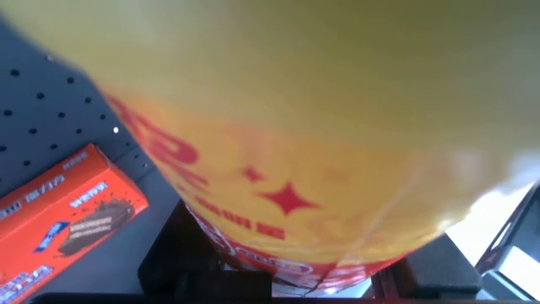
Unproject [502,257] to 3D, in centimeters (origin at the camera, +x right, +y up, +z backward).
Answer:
(33.2, -14.7, -38.9)

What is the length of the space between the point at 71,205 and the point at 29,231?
36mm

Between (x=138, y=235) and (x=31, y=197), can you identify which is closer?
(x=31, y=197)

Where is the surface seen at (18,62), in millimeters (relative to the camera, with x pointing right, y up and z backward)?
(-173, 63, -187)

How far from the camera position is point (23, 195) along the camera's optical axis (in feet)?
0.76

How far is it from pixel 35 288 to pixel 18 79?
0.712ft

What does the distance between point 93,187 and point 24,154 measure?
0.06 m

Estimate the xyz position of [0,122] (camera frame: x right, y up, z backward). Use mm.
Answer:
(-199, 24, -201)

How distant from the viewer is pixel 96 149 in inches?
10.35

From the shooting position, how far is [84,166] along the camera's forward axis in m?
0.25

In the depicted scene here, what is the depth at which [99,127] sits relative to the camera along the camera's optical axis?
26.6 centimetres

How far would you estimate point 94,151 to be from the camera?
0.848 ft

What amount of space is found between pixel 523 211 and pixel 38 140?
641 millimetres

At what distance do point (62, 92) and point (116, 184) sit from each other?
0.09m

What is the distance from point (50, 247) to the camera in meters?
0.26

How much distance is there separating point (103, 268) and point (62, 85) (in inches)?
7.77

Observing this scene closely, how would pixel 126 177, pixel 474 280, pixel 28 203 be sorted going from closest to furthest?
1. pixel 474 280
2. pixel 28 203
3. pixel 126 177

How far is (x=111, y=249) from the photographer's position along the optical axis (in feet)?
1.01

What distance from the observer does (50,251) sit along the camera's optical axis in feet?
0.86

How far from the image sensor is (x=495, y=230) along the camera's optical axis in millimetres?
446

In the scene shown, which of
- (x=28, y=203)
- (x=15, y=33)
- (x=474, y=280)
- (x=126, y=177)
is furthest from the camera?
(x=126, y=177)

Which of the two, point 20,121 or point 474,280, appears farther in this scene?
point 20,121

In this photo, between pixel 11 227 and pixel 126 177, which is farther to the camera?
pixel 126 177
